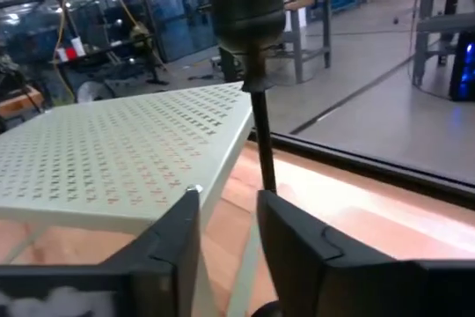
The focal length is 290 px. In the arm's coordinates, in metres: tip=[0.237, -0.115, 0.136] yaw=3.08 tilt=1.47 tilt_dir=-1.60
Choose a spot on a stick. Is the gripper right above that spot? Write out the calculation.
Stick: pixel (262, 133)
Going straight down, the gripper lands at: (243, 238)
Offset right in the image ≈ 0.016 m
Offset up in the image ≈ 0.016 m
Image right, in the arm's axes = (cos(yaw), sin(yaw)) = (cos(3.08), sin(3.08)) = (-0.998, 0.062)
Image up, in the arm's axes = (-sin(yaw), cos(yaw)) = (-0.062, -0.998)
Move = offset right × image right + offset up × image up = 0.016 × (-0.998, 0.062) + 0.016 × (-0.062, -0.998) = (-0.017, -0.015) m
New position = tip + move = (0.237, -0.115) + (-0.017, -0.015) = (0.220, -0.130) m
Length of the move = √((-0.017)² + (-0.015)²) = 0.023 m
Lined up (within 0.02 m)? 0.023 ≥ 0.02, so no
